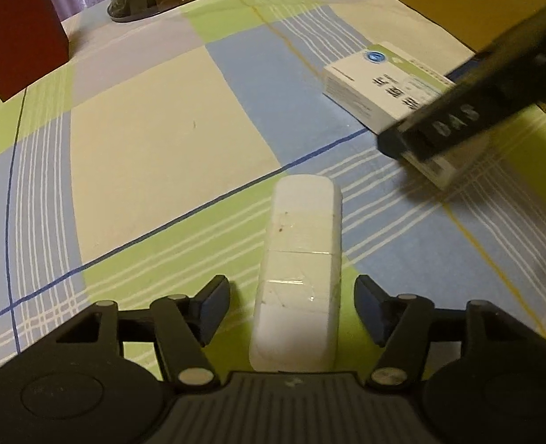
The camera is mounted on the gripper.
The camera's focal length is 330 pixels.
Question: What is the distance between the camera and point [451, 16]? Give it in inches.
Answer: 10.1 in

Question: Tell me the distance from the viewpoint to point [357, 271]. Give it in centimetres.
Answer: 16.8 cm

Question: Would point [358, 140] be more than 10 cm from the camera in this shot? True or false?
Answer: true

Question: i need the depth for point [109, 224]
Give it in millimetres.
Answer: 195 mm

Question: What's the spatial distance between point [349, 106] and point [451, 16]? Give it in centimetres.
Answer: 19.0 cm

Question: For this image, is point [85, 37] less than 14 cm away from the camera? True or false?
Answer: false

